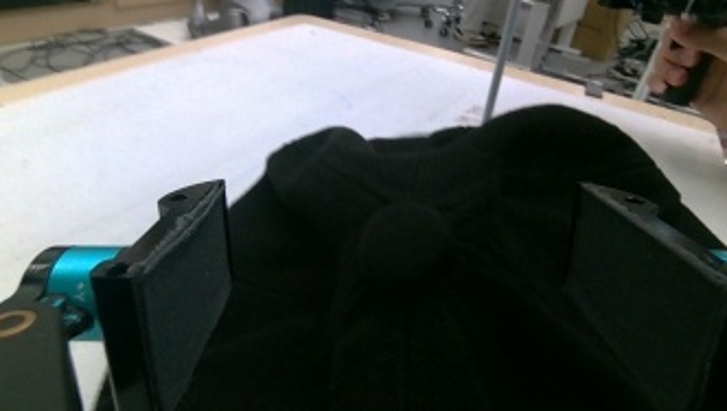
<question>Pixel (228, 136) and pixel (502, 108): which is further from the camera?
1. pixel (228, 136)
2. pixel (502, 108)</question>
<answer>2</answer>
<question>Is the distance from the camera to pixel (347, 31) smaller than the distance from the camera to pixel (677, 254)?
1. No
2. Yes</question>
<answer>1</answer>
<question>Pixel (235, 14) nearer to the lens than pixel (362, 9)?
1. No
2. Yes</question>
<answer>2</answer>
<question>what's the real distance pixel (211, 269) to pixel (235, 14)
1. 249.3 cm
2. 133.7 cm</question>
<answer>1</answer>
<question>How far does pixel (211, 269) lie from the point of view of this shot?
1. 4.6 cm
2. 9.1 cm</question>
<answer>2</answer>
<question>What is the direct line distance between pixel (362, 9) and pixel (502, 108)?
1. 713.8 cm
2. 345.9 cm
3. 81.2 cm
4. 167.6 cm</question>
<answer>2</answer>
